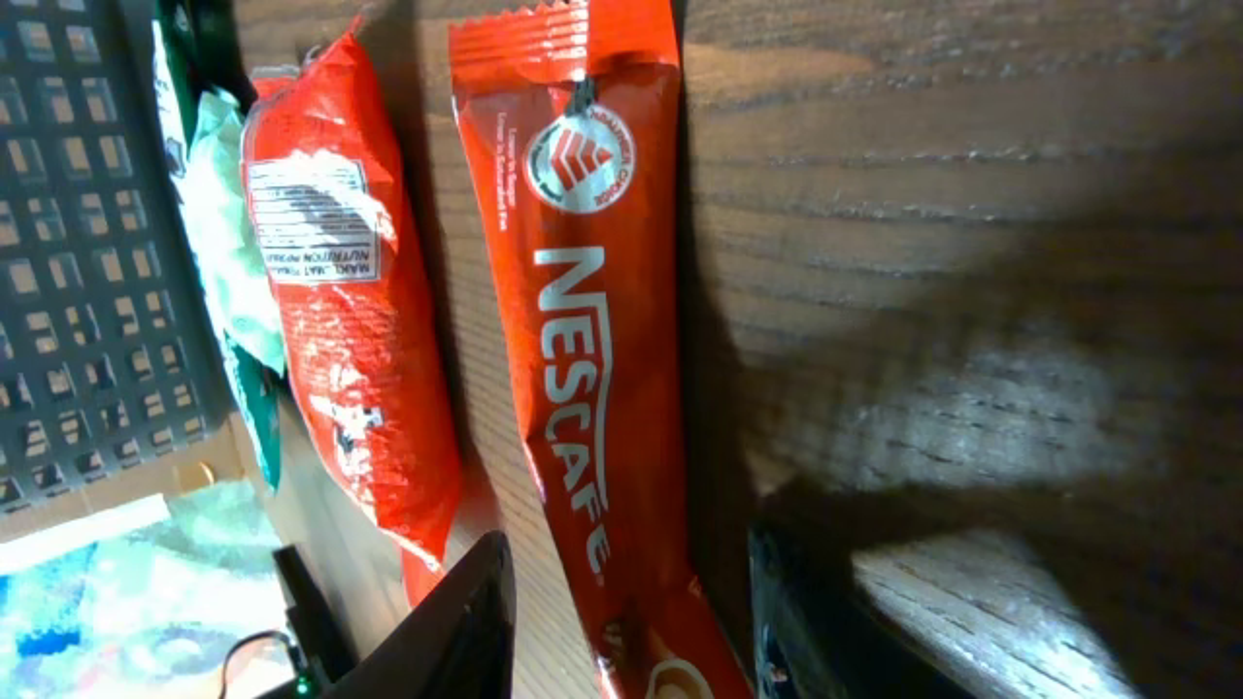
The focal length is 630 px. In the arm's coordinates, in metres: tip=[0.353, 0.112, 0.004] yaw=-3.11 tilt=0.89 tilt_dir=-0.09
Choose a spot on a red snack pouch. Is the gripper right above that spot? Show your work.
Red snack pouch: pixel (321, 167)
Where the gripper would land: (614, 578)
Error right in the picture ≈ -0.105 m
Error up in the picture ≈ 0.054 m
Picture right, in the arm's axes = (cos(yaw), sin(yaw)) = (cos(-3.11), sin(-3.11)) = (-1.000, -0.032)
Picture up, in the arm's axes = (-sin(yaw), cos(yaw)) = (0.032, -1.000)
Move = error right * picture right + error up * picture up = -0.105 * (-1.000, -0.032) + 0.054 * (0.032, -1.000) = (0.107, -0.051) m
New position = tip + move = (0.353, 0.112) + (0.107, -0.051) = (0.460, 0.061) m
Length of the move = sqrt(0.107^2 + (-0.051)^2) = 0.119 m
Lined up (within 0.02 m)? 0.119 >= 0.02, so no
